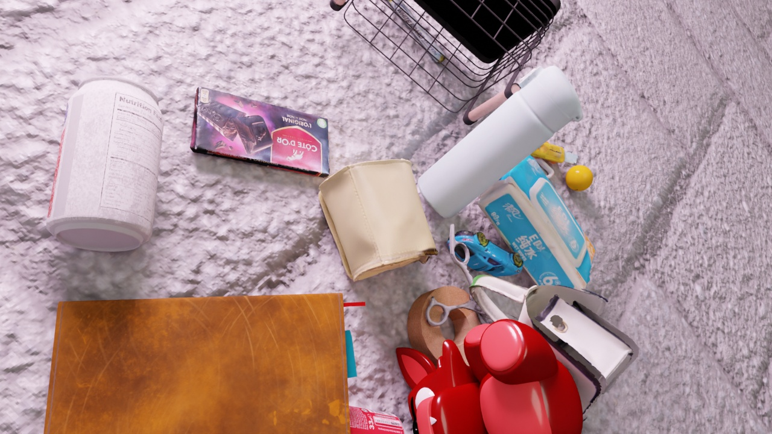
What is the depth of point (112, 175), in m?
0.435
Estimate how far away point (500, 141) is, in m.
0.614
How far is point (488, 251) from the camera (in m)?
0.674
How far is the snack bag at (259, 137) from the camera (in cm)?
59.9
